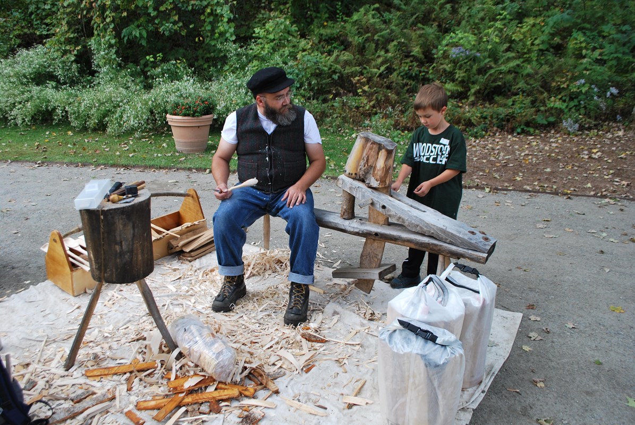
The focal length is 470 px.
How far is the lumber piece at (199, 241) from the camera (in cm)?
426.2
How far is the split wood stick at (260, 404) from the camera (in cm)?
251.4
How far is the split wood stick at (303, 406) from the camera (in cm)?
250.4
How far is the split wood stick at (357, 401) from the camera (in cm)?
254.7
